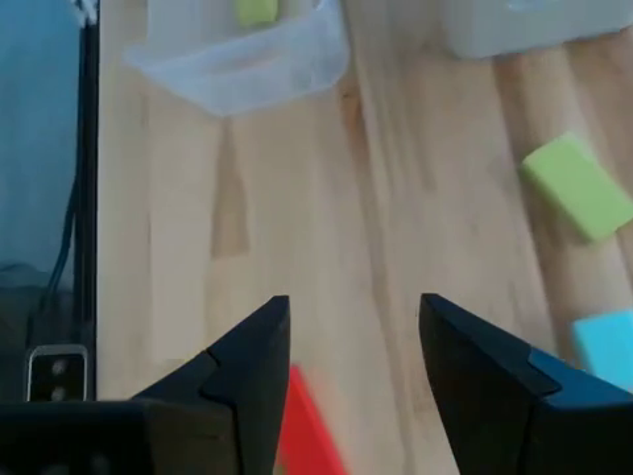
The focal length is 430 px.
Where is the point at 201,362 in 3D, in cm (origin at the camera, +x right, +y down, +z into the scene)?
(-1.9, 2.1, 7.1)

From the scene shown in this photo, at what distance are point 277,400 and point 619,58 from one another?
300 millimetres

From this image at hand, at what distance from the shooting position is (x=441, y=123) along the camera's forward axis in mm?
288

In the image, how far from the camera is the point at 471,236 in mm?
269

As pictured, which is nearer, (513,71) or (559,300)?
(559,300)

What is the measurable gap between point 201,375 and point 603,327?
0.23 metres

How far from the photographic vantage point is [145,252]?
33.5cm

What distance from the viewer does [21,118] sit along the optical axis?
58.43 inches

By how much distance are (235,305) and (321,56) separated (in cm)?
17.9

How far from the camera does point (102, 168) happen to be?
36.3cm

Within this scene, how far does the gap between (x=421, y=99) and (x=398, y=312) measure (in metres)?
0.15

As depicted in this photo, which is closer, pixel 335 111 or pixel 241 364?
pixel 241 364

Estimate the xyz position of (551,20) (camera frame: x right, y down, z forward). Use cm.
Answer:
(13.9, -12.8, 25.0)

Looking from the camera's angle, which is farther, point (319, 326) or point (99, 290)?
point (99, 290)

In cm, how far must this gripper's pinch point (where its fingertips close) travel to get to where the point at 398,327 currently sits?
17.2

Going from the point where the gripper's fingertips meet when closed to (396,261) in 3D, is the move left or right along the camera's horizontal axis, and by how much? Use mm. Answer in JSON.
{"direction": "right", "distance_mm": 41}

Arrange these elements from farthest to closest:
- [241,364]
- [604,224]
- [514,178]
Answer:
1. [514,178]
2. [604,224]
3. [241,364]

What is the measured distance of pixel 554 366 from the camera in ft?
0.22

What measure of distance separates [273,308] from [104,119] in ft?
1.14

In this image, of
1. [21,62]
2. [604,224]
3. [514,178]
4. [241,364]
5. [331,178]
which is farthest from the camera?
[21,62]

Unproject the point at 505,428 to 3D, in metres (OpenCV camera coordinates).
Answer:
(0.029, 0.029, 0.065)

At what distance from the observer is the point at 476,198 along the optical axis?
0.892 ft

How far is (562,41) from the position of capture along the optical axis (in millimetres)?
273

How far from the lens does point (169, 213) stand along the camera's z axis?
0.34 meters

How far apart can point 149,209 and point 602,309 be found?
1.046 feet

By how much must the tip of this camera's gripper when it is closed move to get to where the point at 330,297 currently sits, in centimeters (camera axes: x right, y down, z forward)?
(-0.2, 2.2, 17.8)

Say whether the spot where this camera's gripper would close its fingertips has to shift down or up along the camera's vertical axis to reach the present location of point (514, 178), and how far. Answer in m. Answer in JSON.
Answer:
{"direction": "up", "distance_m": 0.056}
